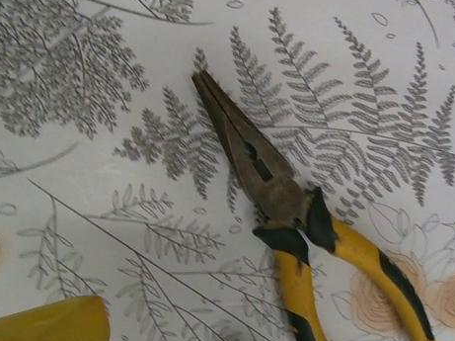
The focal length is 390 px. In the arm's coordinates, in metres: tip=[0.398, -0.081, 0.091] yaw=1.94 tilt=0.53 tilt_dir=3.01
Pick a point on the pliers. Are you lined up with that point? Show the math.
Pliers: pixel (294, 214)
Going straight down, the gripper lands at: (240, 252)
Offset right in the image ~ 0.019 m
Offset up in the image ~ 0.017 m
Image right, in the arm's axes = (cos(yaw), sin(yaw)) = (cos(1.94), sin(1.94)) = (-0.361, 0.933)
Image up, in the arm's axes = (-sin(yaw), cos(yaw)) = (-0.933, -0.361)
Move = offset right * image right + offset up * image up = 0.019 * (-0.361, 0.933) + 0.017 * (-0.933, -0.361) = (-0.023, 0.012) m
New position = tip + move = (0.398, -0.081) + (-0.023, 0.012) = (0.375, -0.069) m
Length of the move = sqrt((-0.023)**2 + 0.012**2) = 0.026 m
Lined up (within 0.02 m)? 0.026 >= 0.02, so no
